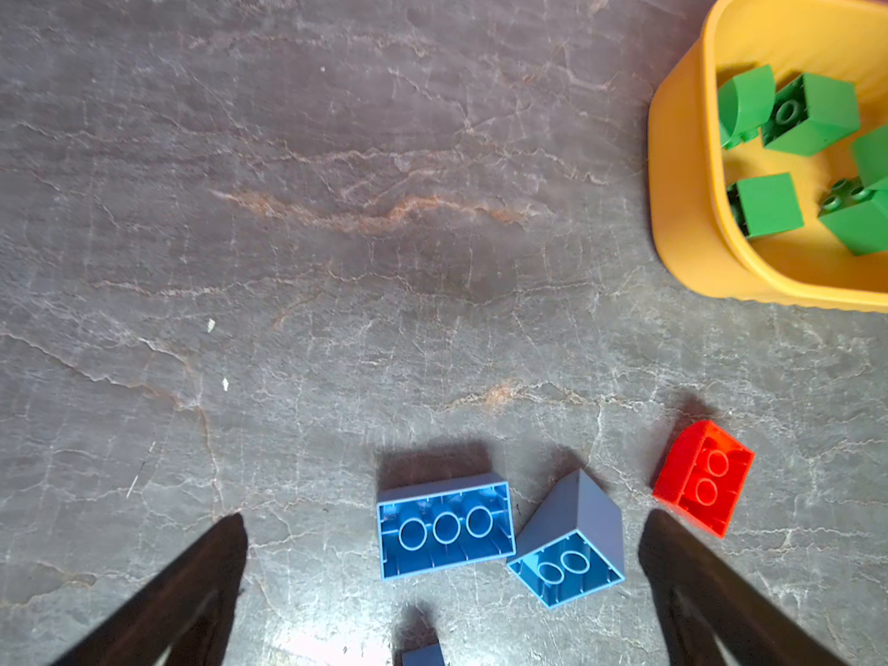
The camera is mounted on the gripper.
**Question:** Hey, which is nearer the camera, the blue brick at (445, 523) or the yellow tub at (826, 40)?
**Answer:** blue brick

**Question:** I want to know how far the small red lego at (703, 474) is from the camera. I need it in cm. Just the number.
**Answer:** 22.1

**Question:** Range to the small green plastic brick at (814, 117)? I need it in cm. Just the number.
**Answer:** 25.0

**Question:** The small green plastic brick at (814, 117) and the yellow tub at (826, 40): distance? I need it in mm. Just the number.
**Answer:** 42

